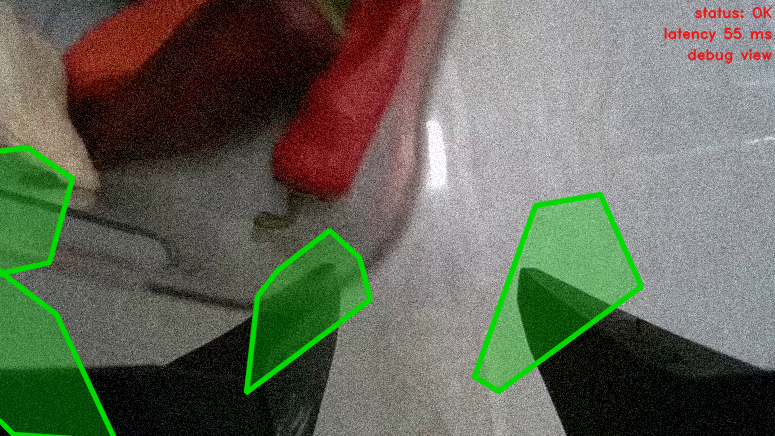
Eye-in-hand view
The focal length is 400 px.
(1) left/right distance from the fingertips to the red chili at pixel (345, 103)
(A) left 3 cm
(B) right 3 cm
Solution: A
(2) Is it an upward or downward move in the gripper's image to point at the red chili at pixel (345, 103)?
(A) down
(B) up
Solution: B
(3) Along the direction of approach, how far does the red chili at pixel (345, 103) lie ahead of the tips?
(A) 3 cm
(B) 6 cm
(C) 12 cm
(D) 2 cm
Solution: B
